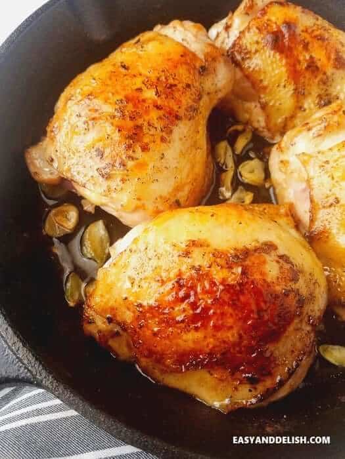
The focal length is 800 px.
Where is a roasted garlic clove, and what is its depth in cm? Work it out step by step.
Position in the image: (96, 242)
Edges: (96, 221), (100, 265)
Apparent size = √((100 − 96)² + (265 − 221)²) = 44 px
Real size ≈ 2.1 cm
Depth = focal length × real size ÷ apparent size = 800 × 2.1 ÷ 44 = 38.2 cm
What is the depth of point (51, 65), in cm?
38.6
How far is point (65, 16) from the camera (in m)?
0.381
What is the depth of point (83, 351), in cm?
35.5
